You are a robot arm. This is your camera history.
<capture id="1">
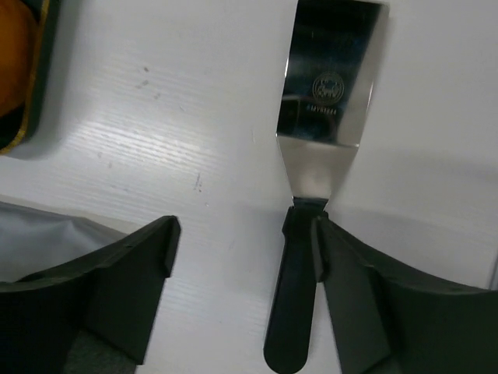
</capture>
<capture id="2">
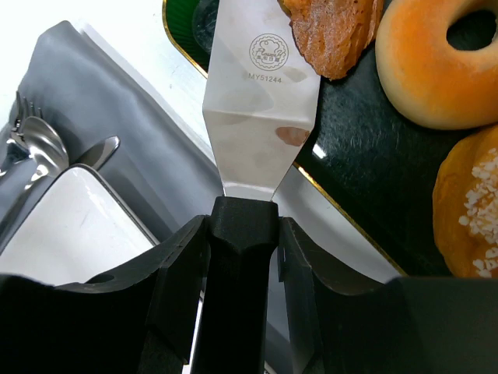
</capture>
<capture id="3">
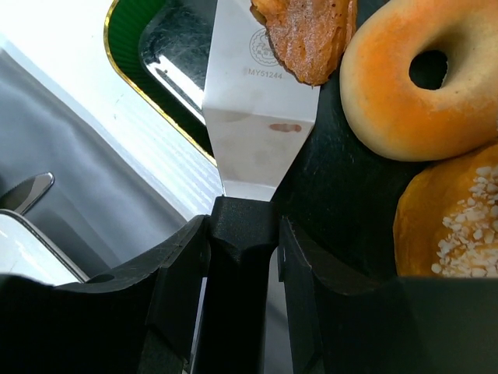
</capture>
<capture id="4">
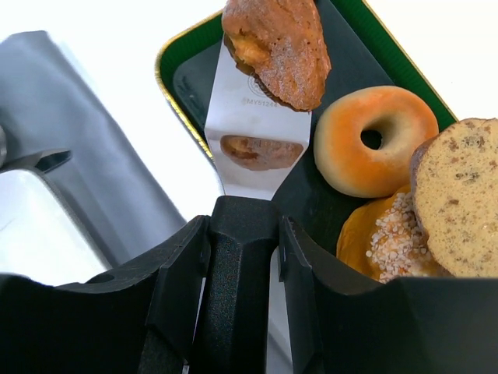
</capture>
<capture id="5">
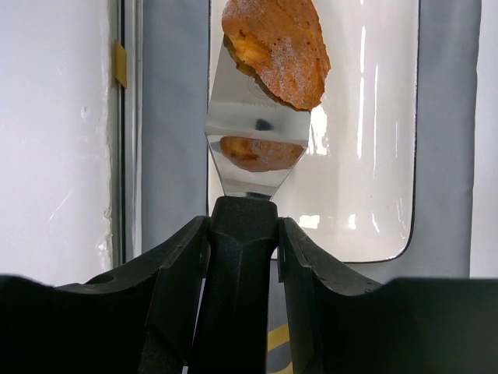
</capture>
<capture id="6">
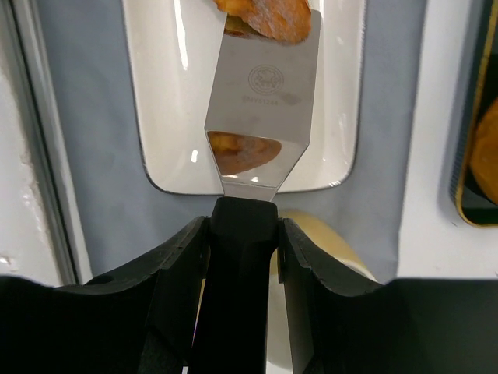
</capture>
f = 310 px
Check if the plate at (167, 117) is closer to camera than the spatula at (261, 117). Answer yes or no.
No.
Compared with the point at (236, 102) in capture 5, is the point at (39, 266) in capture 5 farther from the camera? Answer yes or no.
Yes.
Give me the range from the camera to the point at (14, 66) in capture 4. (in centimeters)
21.2
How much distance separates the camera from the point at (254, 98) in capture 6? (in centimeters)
16.6
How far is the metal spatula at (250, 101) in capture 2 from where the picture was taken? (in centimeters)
16.7
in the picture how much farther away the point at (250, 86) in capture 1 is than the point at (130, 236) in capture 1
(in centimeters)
11.1
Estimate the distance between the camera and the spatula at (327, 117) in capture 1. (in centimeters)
22.1
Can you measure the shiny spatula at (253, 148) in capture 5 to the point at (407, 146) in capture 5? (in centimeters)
12.9
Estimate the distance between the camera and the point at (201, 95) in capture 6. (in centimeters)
21.5
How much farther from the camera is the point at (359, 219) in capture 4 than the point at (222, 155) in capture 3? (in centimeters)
7.1
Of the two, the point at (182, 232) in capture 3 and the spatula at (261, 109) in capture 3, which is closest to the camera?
point at (182, 232) in capture 3
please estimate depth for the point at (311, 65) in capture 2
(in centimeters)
17.0
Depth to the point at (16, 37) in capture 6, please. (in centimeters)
21.0
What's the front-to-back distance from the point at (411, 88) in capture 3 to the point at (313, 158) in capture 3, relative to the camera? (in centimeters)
4.1
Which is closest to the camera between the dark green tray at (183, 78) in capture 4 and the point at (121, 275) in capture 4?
point at (121, 275) in capture 4
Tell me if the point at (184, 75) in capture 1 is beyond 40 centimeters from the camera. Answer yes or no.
No.
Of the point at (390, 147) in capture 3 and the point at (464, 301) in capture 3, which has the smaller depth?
point at (464, 301) in capture 3
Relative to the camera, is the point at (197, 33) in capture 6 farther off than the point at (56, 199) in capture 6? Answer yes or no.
No.
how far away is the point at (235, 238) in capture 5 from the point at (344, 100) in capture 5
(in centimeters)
16.0
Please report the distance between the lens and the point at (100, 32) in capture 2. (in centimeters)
22.7
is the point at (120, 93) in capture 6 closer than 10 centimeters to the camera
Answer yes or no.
No.
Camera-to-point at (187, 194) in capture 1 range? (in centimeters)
23.4
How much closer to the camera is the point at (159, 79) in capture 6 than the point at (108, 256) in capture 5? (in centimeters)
6.1
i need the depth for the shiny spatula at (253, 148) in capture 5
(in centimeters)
16.3
